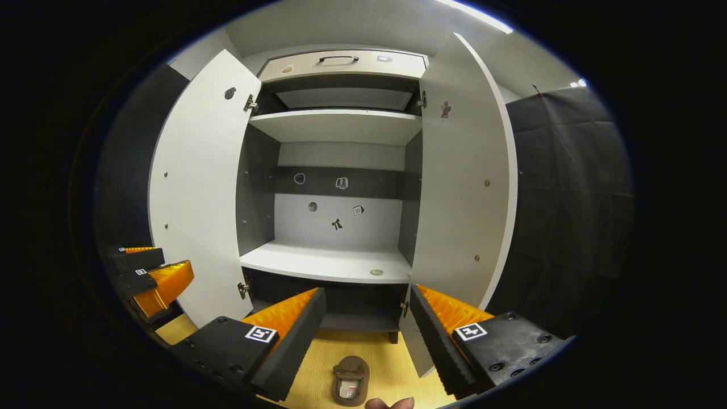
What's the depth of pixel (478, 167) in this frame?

193 millimetres.

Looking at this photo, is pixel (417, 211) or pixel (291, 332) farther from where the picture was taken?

Pixel (417, 211).

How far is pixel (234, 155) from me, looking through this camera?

357 millimetres.

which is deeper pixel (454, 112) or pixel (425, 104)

Pixel (425, 104).

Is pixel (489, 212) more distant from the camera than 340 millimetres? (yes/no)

No.

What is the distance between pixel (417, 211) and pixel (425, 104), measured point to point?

325 millimetres.

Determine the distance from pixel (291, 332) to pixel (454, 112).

363 millimetres.

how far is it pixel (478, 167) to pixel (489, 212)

68 millimetres.

